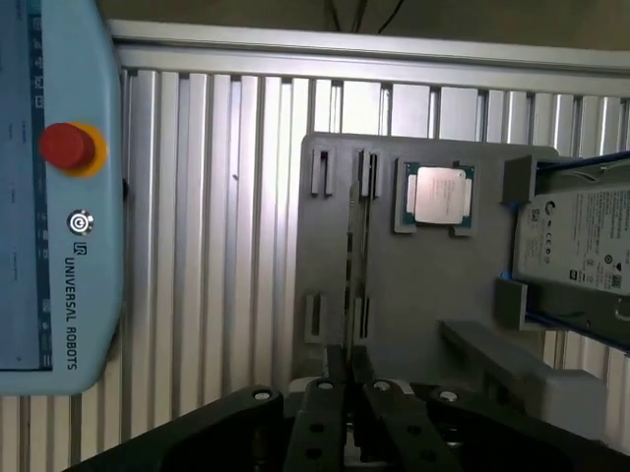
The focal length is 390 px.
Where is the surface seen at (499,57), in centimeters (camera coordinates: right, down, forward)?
(15.0, -14.8, 31.0)

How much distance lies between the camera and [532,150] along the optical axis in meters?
0.308

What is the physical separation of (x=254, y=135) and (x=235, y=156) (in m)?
0.023

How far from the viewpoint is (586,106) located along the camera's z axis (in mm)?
317

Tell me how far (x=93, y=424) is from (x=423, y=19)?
1.227 meters

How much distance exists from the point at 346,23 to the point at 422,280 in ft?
3.462

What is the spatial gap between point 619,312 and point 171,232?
0.980ft

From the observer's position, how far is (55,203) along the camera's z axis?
0.856ft

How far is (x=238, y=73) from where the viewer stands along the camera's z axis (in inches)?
11.99

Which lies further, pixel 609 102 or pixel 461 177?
pixel 609 102

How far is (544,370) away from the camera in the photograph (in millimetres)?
186

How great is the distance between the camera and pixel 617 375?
1.076 ft

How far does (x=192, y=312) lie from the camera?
31.0 centimetres

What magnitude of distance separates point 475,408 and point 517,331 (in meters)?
0.257

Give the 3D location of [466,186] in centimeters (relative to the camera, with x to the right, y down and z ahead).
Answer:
(11.6, -4.1, 29.4)

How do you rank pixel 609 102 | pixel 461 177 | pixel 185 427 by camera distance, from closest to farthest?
pixel 185 427 < pixel 461 177 < pixel 609 102

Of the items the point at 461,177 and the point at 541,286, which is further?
the point at 461,177

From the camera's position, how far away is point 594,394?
175 millimetres

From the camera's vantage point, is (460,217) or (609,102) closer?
(460,217)

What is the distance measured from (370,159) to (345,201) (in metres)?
0.039

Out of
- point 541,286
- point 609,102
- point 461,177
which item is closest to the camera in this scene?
point 541,286

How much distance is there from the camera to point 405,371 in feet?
1.014

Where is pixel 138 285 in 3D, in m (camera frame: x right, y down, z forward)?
(-0.140, 0.036, 0.308)
